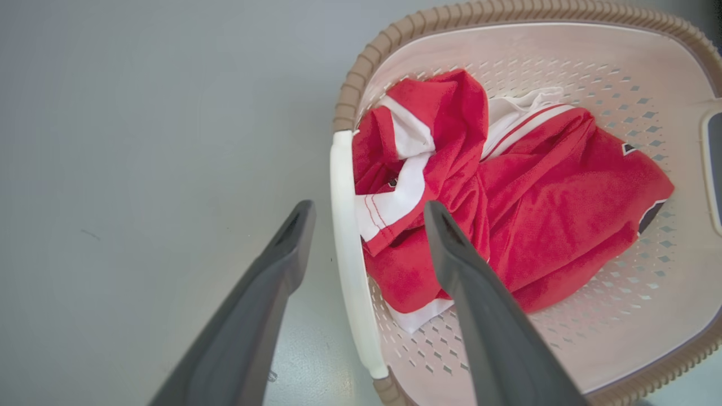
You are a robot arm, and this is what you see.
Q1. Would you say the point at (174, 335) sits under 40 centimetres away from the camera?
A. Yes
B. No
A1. A

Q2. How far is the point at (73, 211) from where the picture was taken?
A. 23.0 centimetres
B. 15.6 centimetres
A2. A

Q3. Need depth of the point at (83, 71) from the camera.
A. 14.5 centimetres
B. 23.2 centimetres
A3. B

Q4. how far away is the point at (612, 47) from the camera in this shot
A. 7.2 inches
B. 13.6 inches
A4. A

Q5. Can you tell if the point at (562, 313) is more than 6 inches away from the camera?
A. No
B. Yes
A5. B

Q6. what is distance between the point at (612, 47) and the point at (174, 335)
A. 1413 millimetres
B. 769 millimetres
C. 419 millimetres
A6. C

